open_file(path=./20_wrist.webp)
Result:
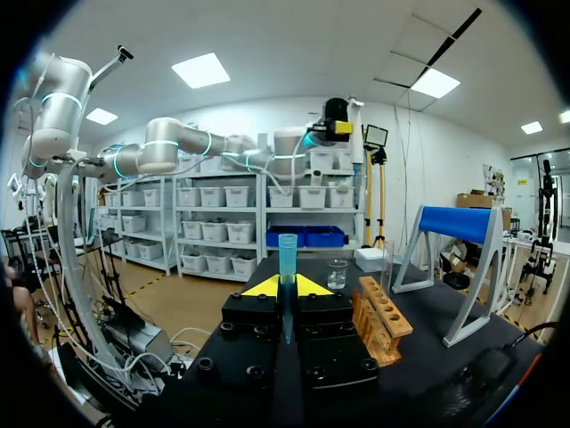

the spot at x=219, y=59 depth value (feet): 5.1
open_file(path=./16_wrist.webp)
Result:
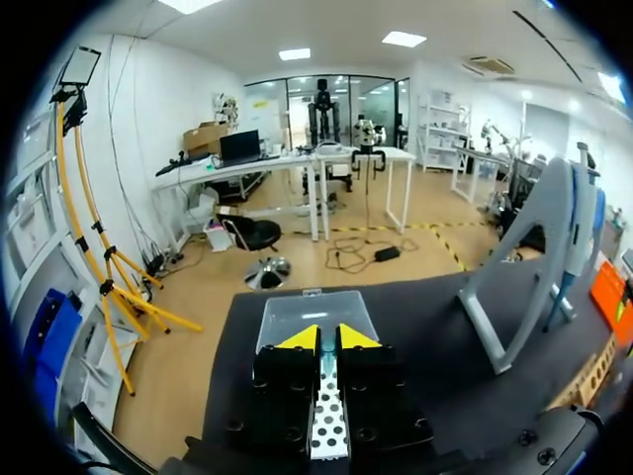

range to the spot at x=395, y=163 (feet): 13.9
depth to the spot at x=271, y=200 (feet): 9.1
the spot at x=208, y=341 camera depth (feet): 3.4
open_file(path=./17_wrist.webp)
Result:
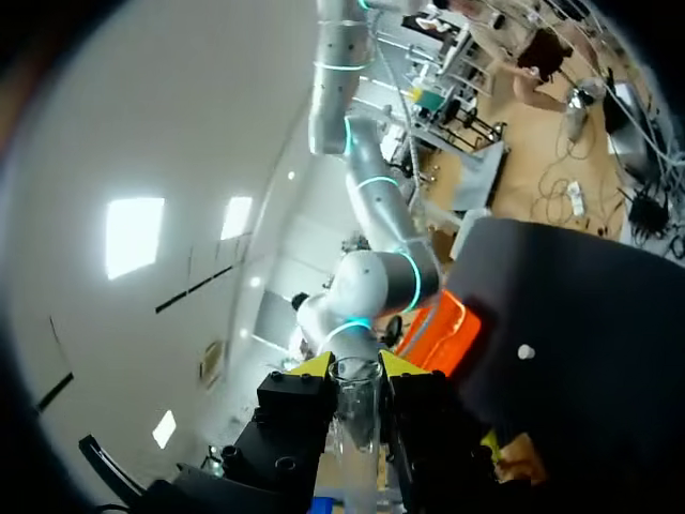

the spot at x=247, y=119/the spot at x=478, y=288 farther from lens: spot at x=247, y=119
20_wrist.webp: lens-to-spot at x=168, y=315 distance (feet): 4.2
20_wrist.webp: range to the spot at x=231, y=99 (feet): 8.2
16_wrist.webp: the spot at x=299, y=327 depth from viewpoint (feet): 0.9
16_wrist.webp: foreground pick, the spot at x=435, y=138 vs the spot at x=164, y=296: spot at x=164, y=296
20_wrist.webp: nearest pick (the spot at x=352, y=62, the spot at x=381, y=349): spot at x=381, y=349
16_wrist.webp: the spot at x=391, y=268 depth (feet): 5.0
